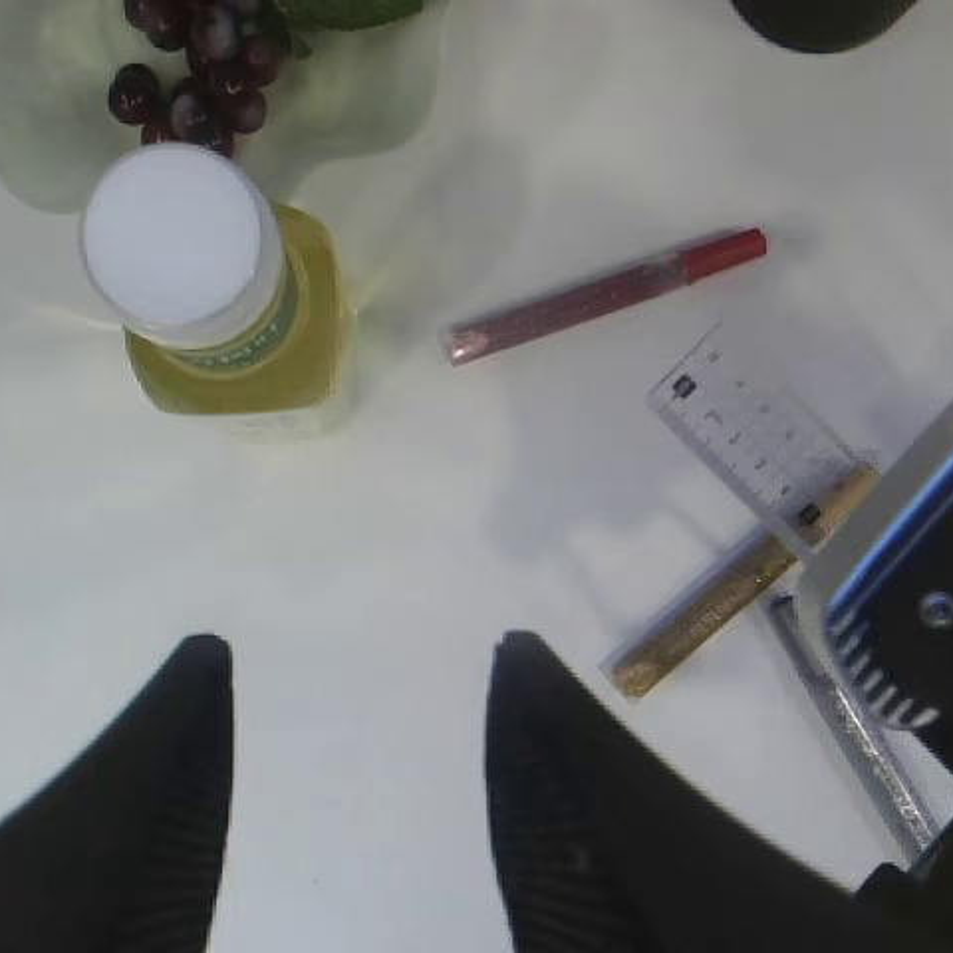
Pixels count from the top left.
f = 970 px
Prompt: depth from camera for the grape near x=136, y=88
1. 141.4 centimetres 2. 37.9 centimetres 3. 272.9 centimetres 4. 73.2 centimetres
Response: 2

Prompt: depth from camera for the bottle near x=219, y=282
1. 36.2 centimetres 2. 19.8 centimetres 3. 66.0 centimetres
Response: 2

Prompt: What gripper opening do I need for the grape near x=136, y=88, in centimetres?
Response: 1.9 centimetres

